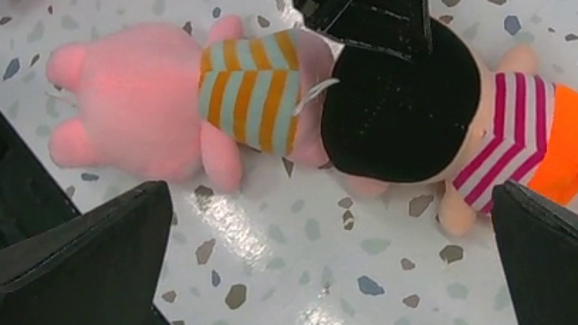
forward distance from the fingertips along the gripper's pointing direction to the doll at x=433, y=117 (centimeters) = 12.8
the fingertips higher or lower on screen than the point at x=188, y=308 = higher
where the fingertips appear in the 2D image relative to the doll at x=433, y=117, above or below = below
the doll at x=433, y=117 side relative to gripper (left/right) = right
